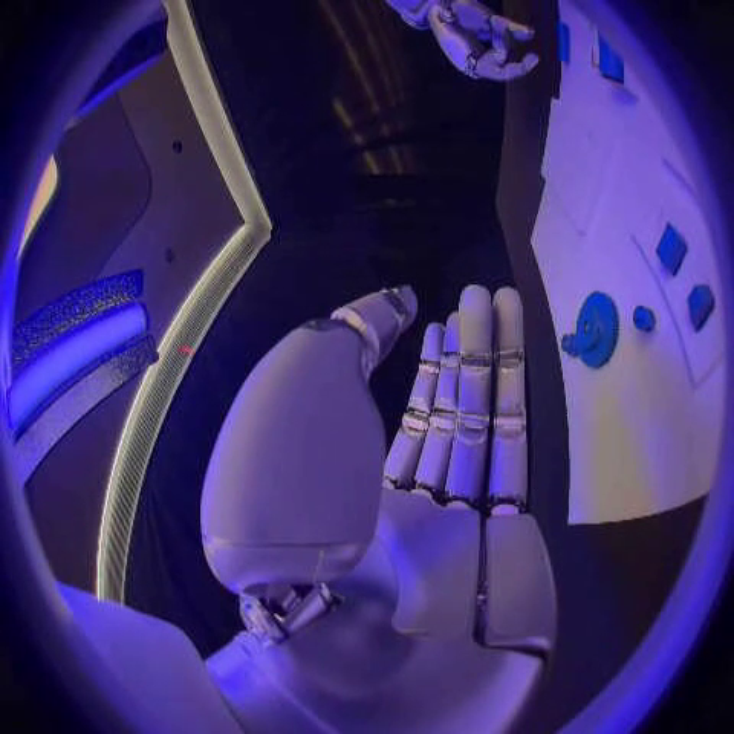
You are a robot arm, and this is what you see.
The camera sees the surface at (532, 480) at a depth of 24.9 cm.
